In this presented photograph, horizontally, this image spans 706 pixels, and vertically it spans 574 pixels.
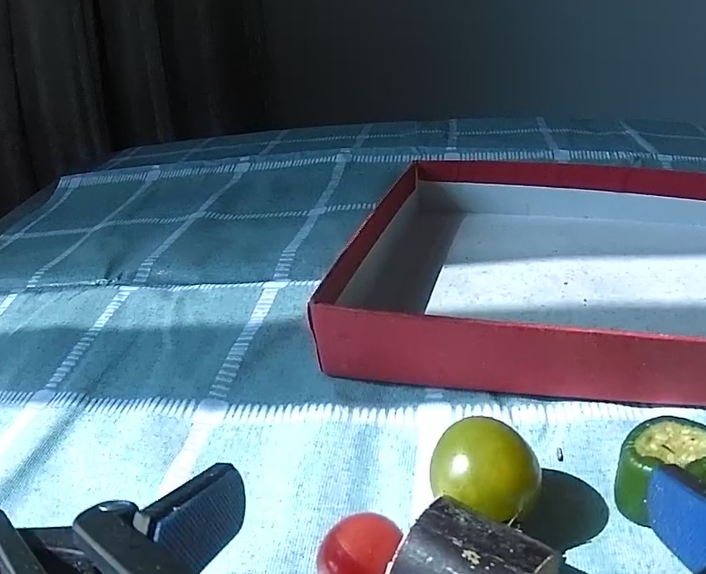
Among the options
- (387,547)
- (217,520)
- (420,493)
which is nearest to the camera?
(217,520)

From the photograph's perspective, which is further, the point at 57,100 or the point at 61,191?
the point at 57,100

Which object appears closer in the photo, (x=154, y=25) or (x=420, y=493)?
(x=420, y=493)

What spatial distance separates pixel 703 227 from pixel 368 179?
245mm

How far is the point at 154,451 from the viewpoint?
0.720 ft

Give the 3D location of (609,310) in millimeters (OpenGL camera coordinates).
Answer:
(118, -10, -267)

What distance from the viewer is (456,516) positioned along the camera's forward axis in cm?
14.1

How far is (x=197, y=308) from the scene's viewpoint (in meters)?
0.314

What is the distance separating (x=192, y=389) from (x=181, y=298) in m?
0.085

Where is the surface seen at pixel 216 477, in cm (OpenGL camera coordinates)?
(-3.1, -4.1, -12.9)

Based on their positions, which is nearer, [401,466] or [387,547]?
[387,547]

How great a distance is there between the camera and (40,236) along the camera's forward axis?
0.456 m

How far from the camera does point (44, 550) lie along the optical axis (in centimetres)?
9.2

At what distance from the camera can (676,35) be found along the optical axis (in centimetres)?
94.1

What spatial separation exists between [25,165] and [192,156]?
1.238ft

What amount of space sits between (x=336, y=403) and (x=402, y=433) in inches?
1.25

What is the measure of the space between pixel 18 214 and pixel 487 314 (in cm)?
47.0

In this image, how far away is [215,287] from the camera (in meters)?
0.334

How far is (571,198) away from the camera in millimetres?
359

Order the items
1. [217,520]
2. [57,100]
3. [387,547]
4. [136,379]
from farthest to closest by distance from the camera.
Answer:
[57,100] > [136,379] > [387,547] > [217,520]

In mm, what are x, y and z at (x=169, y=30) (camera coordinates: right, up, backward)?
(-370, 493, -1085)

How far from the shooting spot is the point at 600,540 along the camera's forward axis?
0.161 metres

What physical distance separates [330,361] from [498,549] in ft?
0.412
